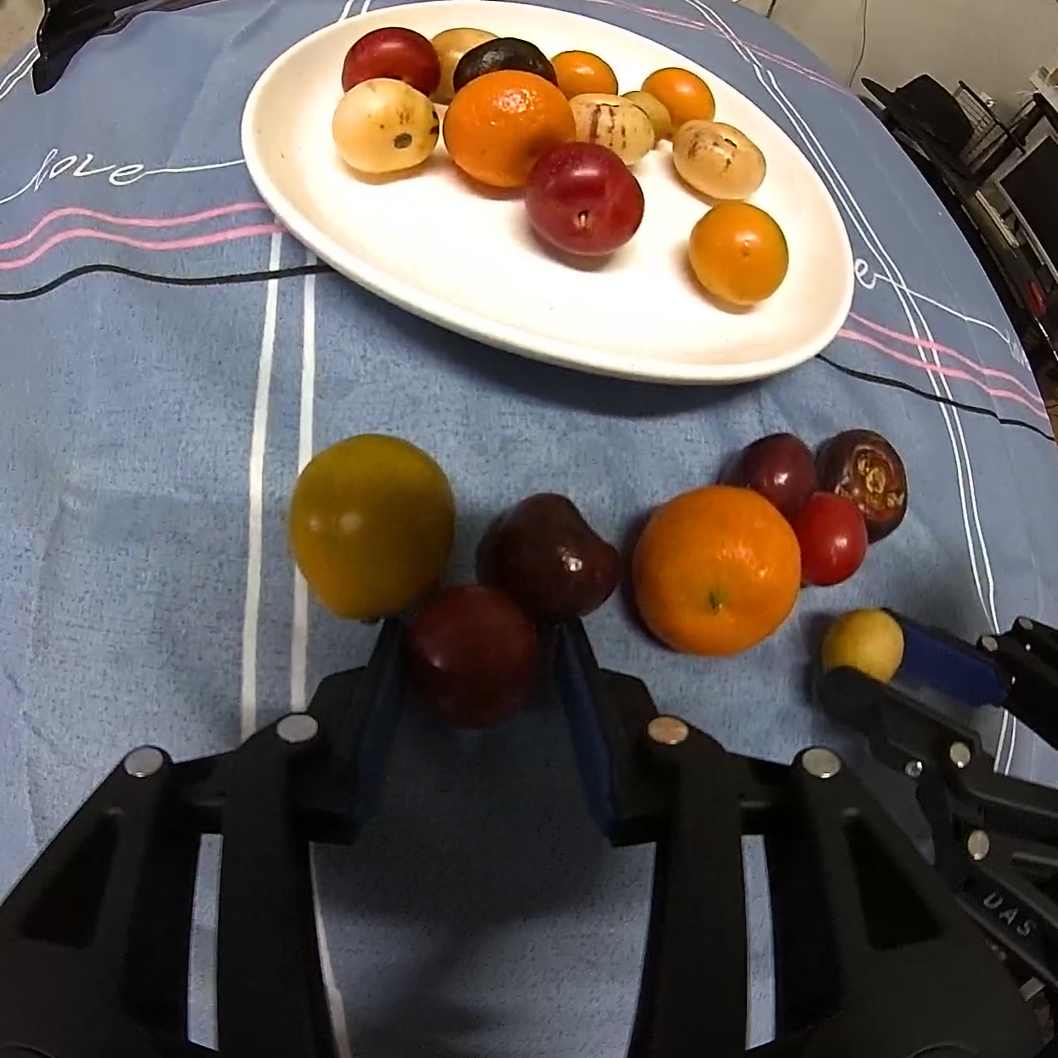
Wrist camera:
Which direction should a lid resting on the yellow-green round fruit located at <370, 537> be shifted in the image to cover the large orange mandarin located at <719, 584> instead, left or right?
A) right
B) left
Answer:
A) right
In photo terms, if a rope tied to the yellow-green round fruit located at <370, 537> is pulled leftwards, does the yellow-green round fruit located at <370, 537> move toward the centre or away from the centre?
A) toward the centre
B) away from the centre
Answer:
B) away from the centre
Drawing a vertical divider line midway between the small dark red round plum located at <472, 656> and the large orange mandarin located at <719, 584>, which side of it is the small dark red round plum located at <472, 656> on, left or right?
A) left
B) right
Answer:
A) left
